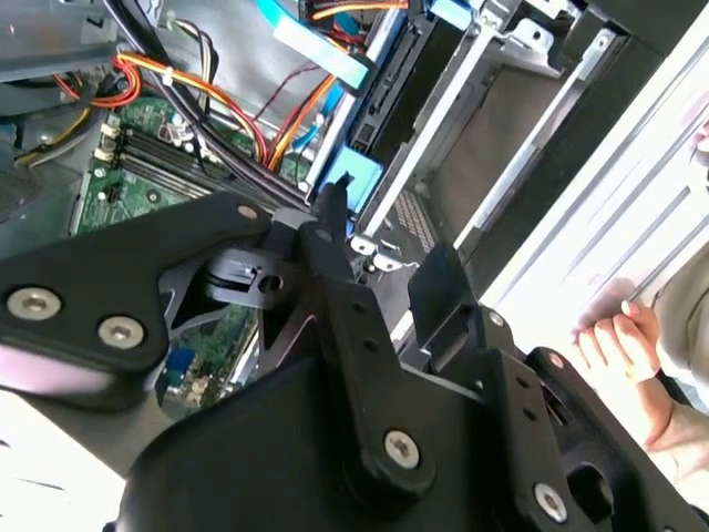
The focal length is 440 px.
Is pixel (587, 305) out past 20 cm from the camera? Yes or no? yes
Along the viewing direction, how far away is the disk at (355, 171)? about 20.9 cm
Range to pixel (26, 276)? about 6.4 cm
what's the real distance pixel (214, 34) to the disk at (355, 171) about 19.6 cm
